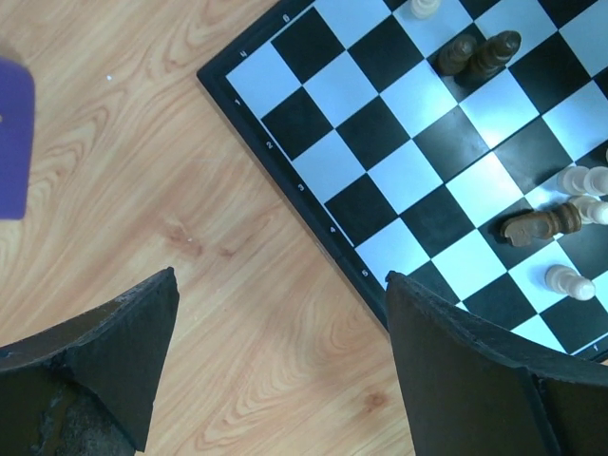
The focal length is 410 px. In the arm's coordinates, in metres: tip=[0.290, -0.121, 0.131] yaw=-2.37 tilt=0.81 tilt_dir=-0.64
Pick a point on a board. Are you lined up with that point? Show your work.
Board: at (407, 156)
Going straight down, the gripper lands at: (310, 242)
Error right in the image: about 0.057 m
Error up in the image: about 0.054 m
Image right, in the arm's axes = (cos(yaw), sin(yaw)) = (cos(-2.37), sin(-2.37)) = (-0.717, -0.697)
Image up, in the arm's axes = (-sin(yaw), cos(yaw)) = (0.697, -0.717)
Move = error right * image right + error up * image up = 0.057 * (-0.717, -0.697) + 0.054 * (0.697, -0.717) = (-0.003, -0.078) m
New position = tip + move = (0.290, -0.121) + (-0.003, -0.078) = (0.287, -0.199) m
Distance to move = sqrt((-0.003)^2 + (-0.078)^2) = 0.078 m
Lined up (within 0.02 m)? 0.078 >= 0.02, so no
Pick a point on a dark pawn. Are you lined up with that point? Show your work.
Dark pawn: at (457, 51)
Going straight down, the gripper lands at: (310, 242)
Error right in the image: about 0.076 m
Error up in the image: about 0.104 m
Image right, in the arm's axes = (cos(yaw), sin(yaw)) = (cos(-2.37), sin(-2.37)) = (-0.717, -0.697)
Image up, in the arm's axes = (-sin(yaw), cos(yaw)) = (0.697, -0.717)
Move = error right * image right + error up * image up = 0.076 * (-0.717, -0.697) + 0.104 * (0.697, -0.717) = (0.018, -0.128) m
New position = tip + move = (0.290, -0.121) + (0.018, -0.128) = (0.308, -0.249) m
Distance to move = sqrt(0.018^2 + (-0.128)^2) = 0.129 m
Lined up (within 0.02 m)? 0.129 >= 0.02, so no
